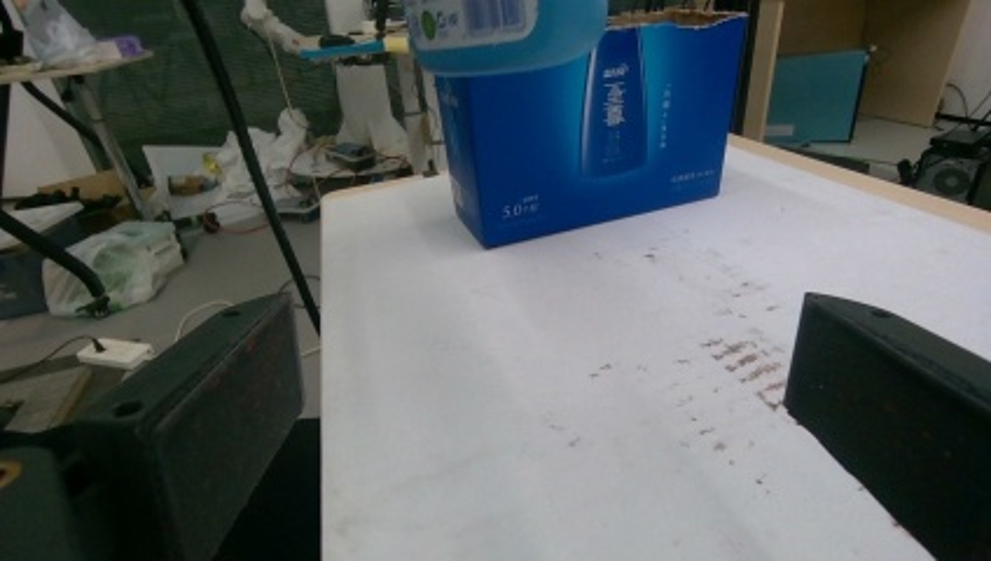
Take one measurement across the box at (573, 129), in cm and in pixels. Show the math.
Actual size ≈ 25.8 cm
Endpoints: (449, 158), (731, 93)
Size in the image = √((731 − 449)² + (158 − 93)²) = 289 px
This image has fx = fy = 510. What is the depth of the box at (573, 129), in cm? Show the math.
Distance from the camera = focal length × actual size ÷ size in the image = 510 × 25.8 ÷ 289 = 45.5 cm
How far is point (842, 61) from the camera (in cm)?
239.5
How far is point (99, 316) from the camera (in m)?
1.83
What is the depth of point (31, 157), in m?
2.70
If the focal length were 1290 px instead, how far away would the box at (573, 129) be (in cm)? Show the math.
Distance from the camera = focal length × actual size ÷ size in the image = 1290 × 25.8 ÷ 289 = 115.2 cm
